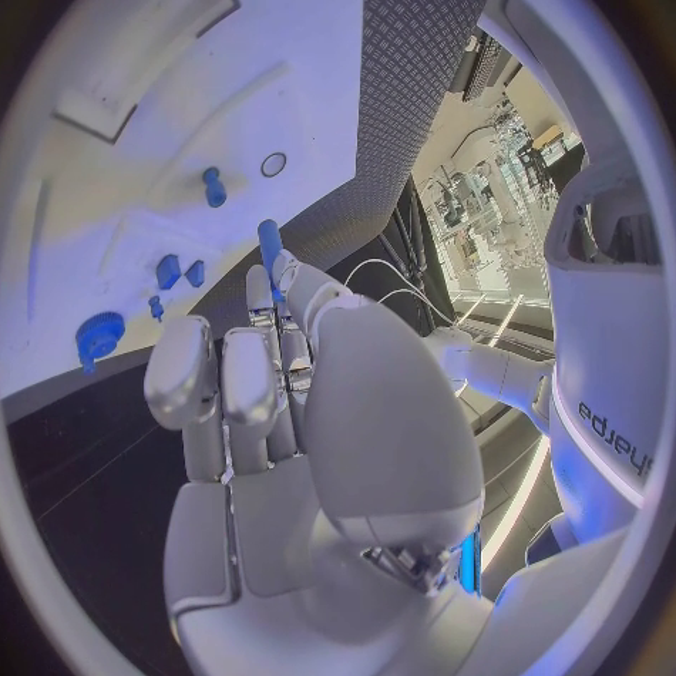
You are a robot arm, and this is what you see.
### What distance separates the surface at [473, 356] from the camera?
365 millimeters

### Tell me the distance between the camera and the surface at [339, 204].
270 millimeters

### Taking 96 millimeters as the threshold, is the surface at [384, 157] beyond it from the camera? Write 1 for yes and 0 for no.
1

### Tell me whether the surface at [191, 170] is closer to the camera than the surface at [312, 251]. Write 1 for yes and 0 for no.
1

